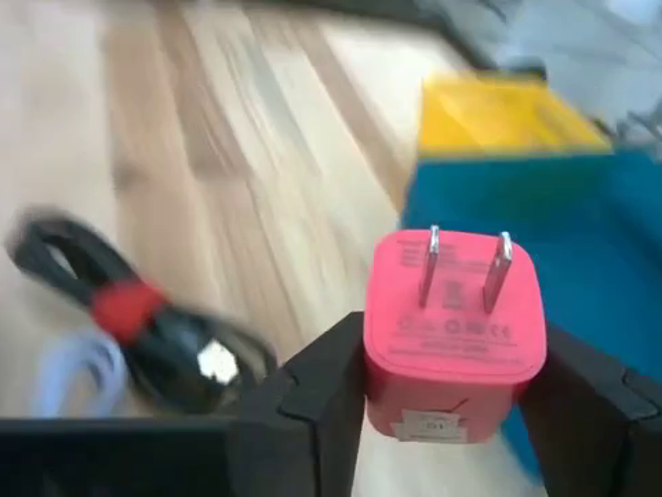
Input: How much is the width of the pink plug charger?
Output: The pink plug charger is roughly 3.4 cm across.
Input: how far away is the pink plug charger from the camera in this shot
Output: Measured from the camera, the pink plug charger is 8.1 cm away.
Input: Give me the longest visible dimension of the pink plug charger.
Output: The overall length of the pink plug charger works out to 4.9 cm.
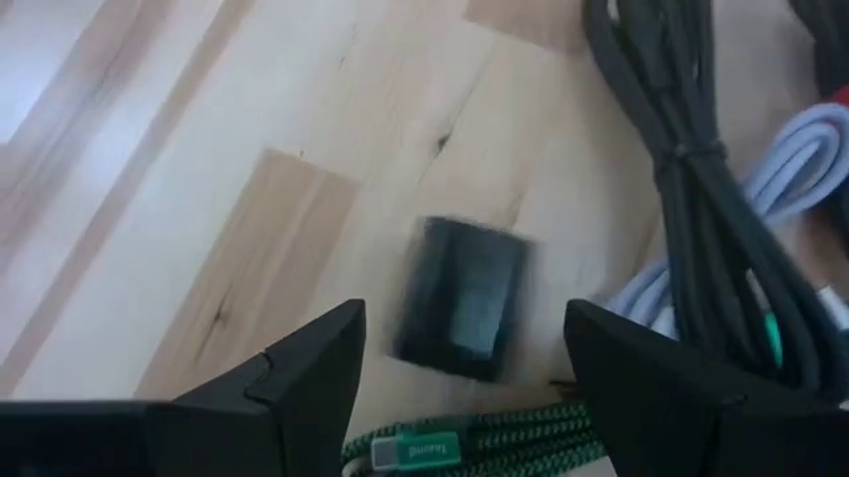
Input: How much is the width of the little black block?
Output: The little black block is roughly 3.7 cm across.
Input: how far away is the pale grey lead from the camera in this shot
Output: Measured from the camera, the pale grey lead is 12.4 cm away.
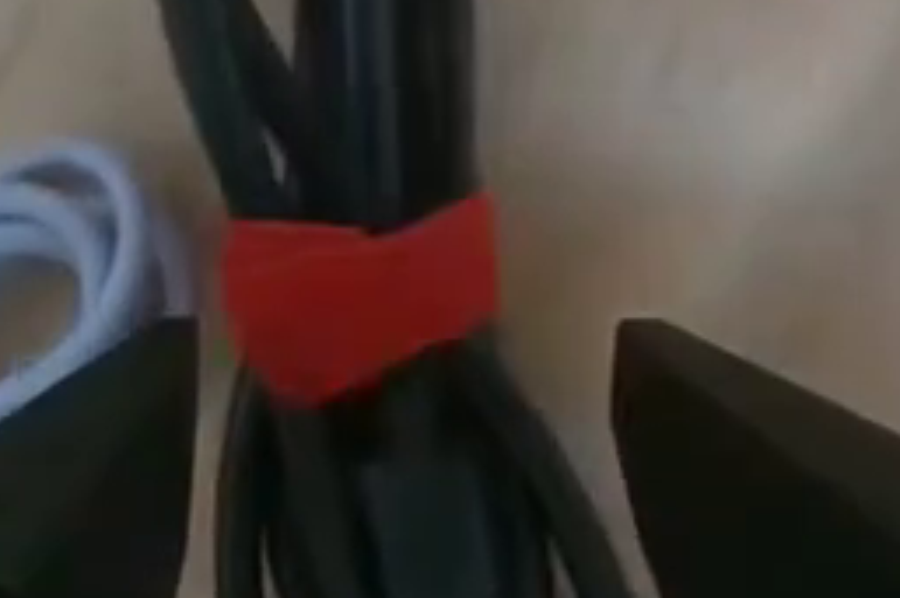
Input: How much is the width of the red strap?
Output: The red strap is roughly 1.7 cm across.
Input: how far away is the red strap from the camera in this shot
Output: Measured from the camera, the red strap is 11.7 cm away.
